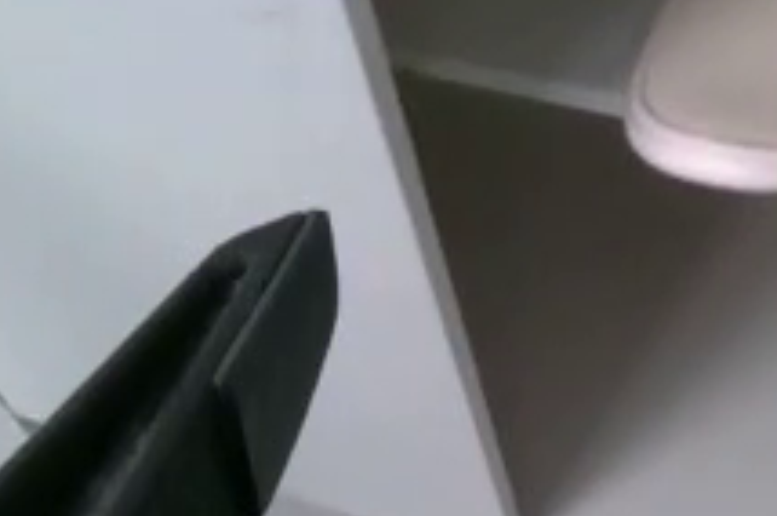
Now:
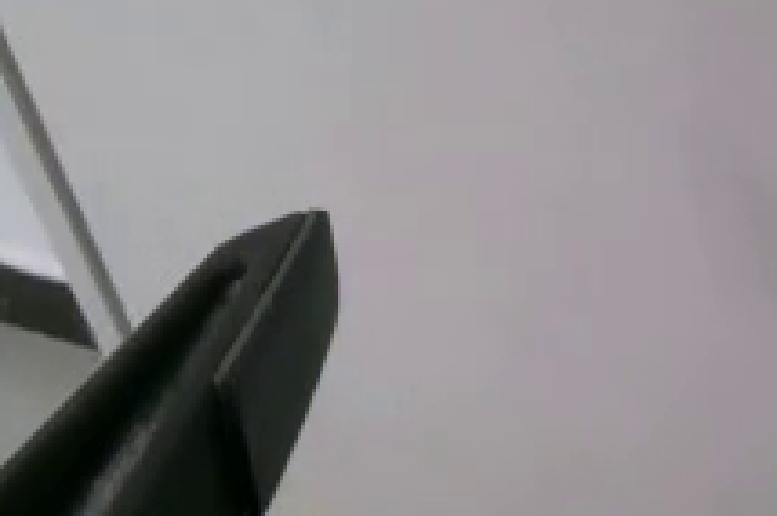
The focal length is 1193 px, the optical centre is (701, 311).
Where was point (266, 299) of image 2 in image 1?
on the gripper
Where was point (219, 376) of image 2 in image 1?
on the gripper
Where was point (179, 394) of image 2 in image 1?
on the gripper
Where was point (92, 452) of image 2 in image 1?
on the gripper
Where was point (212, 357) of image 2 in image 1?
on the gripper
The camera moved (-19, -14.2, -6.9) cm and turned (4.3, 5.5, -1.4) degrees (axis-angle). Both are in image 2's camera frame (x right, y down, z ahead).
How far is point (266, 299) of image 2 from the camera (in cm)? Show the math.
Match in image 1: it moves with the camera, so can't triangulate
Depth ≈ 10.6 cm
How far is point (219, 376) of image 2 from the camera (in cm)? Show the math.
Match in image 1: it moves with the camera, so can't triangulate
Depth ≈ 9.7 cm
